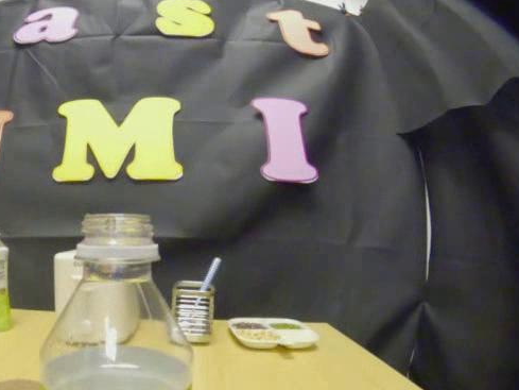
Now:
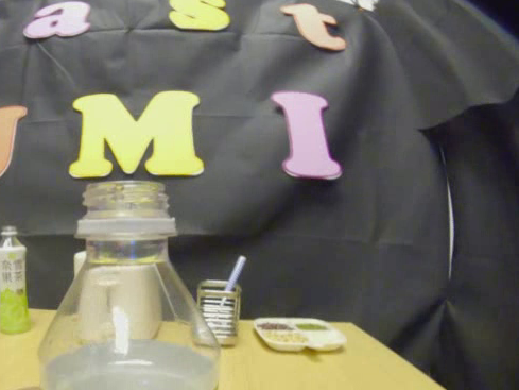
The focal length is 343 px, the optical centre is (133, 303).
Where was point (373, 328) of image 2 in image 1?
[348, 329]
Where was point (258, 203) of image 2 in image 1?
[235, 206]
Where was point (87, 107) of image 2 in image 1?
[72, 113]
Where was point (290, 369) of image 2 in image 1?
[262, 365]
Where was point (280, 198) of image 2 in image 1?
[257, 201]
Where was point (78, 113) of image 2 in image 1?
[62, 118]
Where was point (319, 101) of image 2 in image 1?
[299, 107]
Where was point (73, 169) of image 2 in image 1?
[56, 173]
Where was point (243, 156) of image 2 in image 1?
[222, 161]
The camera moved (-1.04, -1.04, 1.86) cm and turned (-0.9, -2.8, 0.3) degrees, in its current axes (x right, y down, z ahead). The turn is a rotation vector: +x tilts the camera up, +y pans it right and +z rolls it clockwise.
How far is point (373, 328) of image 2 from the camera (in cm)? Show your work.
In image 1: (348, 329)
Lens distortion: too large to triangulate
Depth by eye ≈ 72.2 cm
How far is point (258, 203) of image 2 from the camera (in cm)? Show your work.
In image 1: (235, 206)
Lens distortion: too large to triangulate
Depth by eye ≈ 72.1 cm
